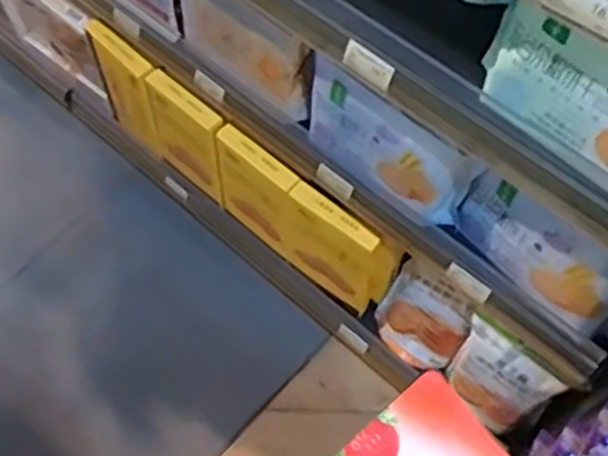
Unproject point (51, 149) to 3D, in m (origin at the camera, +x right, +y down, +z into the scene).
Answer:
(-0.676, -0.209, 2.000)

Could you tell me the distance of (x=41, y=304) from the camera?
1825 mm

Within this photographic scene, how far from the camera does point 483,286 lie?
1077mm

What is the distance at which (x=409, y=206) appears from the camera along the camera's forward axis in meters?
1.124

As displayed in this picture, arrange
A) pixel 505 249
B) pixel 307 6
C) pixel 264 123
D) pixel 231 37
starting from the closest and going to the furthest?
pixel 307 6
pixel 505 249
pixel 231 37
pixel 264 123

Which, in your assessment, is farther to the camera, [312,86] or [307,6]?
[312,86]

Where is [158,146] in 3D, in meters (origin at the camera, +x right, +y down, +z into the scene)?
(-0.325, -0.182, 1.669)

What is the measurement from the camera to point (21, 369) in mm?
1823

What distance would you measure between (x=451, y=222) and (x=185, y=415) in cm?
120.3

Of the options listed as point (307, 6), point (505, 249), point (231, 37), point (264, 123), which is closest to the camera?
point (307, 6)

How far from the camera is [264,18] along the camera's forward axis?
1.047m

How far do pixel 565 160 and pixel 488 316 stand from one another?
46.3cm

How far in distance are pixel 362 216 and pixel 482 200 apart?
264mm

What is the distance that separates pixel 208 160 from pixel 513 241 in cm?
73.5

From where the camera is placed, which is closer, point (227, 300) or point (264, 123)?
point (264, 123)

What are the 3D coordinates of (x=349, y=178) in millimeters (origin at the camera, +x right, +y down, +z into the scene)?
(71, -78, 1163)

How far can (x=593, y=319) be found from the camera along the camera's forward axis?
37.81 inches

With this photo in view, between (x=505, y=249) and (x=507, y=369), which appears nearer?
(x=505, y=249)

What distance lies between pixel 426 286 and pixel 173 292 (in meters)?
0.880

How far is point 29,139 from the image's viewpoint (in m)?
2.019

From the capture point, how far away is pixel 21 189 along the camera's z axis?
6.547 ft

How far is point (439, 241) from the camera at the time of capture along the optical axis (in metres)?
1.137

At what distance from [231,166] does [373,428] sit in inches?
40.67
